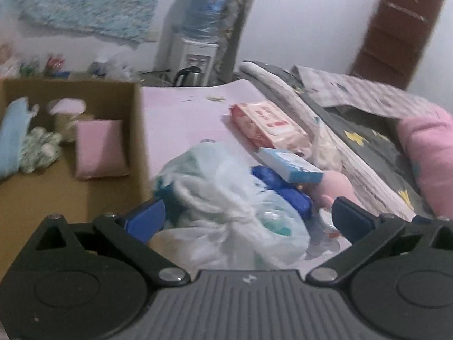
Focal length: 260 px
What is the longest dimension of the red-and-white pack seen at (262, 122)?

18.7 centimeters.

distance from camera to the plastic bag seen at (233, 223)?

25.4 centimeters.

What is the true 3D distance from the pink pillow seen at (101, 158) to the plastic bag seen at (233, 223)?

24.3 centimeters.

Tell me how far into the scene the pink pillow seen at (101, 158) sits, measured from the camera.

35.3 centimeters.

